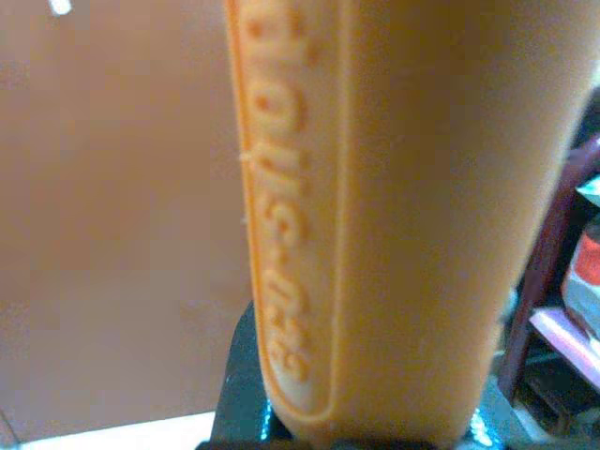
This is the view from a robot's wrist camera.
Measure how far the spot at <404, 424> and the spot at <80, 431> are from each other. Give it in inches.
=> 47.1 in
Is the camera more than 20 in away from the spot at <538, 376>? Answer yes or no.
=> yes
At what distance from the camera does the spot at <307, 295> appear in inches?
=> 2.4 in
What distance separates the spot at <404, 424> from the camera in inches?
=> 2.6 in
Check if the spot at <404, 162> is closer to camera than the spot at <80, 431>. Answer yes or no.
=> yes
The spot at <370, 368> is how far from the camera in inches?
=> 2.4 in
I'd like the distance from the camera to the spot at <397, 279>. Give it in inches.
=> 2.2 in
